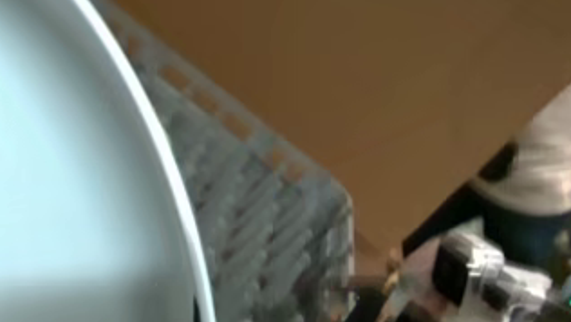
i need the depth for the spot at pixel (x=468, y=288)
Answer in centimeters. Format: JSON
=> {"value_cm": 39.0}
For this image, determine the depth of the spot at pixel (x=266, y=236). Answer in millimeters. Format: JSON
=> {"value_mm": 712}
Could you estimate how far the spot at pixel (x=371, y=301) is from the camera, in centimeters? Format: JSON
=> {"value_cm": 44.3}
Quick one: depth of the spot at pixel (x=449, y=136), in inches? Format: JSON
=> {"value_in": 37.0}
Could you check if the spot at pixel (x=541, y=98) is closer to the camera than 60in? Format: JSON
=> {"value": true}
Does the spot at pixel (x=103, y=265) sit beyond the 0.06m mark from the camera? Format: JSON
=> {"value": true}
